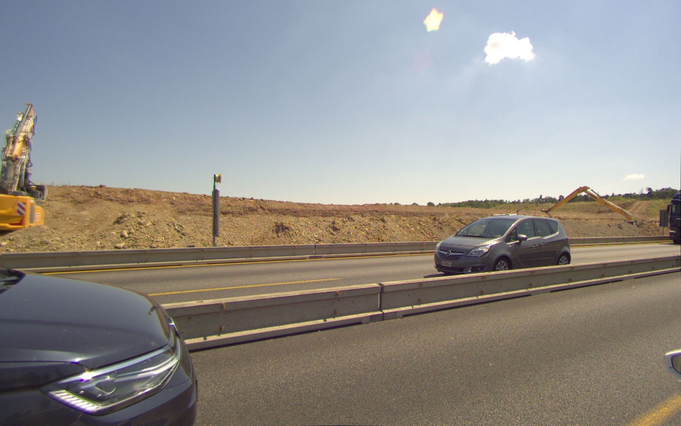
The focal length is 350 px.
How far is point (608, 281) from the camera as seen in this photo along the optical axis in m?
8.38

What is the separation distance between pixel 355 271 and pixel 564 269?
15.9ft

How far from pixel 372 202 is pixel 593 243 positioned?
31.6m

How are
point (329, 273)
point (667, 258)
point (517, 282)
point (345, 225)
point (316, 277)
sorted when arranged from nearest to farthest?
point (517, 282), point (316, 277), point (329, 273), point (667, 258), point (345, 225)

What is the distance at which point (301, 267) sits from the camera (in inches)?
383

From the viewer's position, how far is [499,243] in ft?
28.2

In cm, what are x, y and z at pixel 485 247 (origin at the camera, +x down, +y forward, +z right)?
(75, 845, 346)

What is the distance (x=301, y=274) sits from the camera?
28.6 ft

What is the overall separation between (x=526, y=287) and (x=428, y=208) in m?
48.9

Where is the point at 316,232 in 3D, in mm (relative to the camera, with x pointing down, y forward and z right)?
(878, 19175, -1476)

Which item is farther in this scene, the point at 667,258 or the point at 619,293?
the point at 667,258

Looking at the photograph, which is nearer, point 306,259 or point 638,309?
point 638,309

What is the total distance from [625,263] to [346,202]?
3930cm

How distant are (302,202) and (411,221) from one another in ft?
75.9

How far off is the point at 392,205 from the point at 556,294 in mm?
45359

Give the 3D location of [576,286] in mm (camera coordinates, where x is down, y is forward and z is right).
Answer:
(1509, 7719, 5172)

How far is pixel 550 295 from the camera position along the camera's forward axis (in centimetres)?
665

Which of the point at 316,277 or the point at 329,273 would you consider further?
the point at 329,273

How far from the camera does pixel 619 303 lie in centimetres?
604

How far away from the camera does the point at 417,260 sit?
11.8 m

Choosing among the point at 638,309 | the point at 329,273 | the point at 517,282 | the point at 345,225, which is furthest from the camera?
the point at 345,225

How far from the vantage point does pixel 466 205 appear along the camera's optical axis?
61753 mm

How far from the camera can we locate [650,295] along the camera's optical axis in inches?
268
